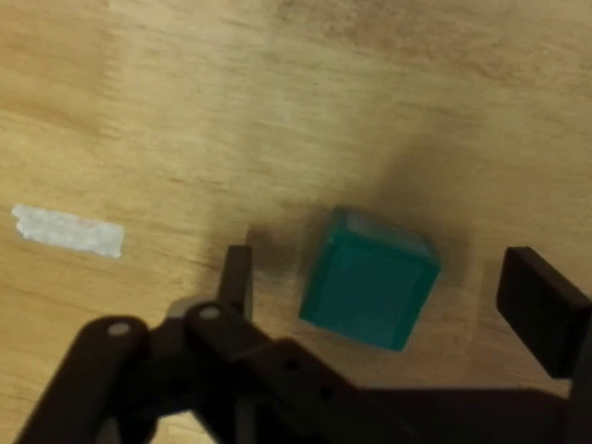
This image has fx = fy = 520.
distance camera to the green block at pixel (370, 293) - 0.155 m
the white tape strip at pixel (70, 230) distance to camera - 0.184 m
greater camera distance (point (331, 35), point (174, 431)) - point (174, 431)
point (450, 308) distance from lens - 0.177 m
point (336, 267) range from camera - 0.154 m
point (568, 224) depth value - 0.165 m
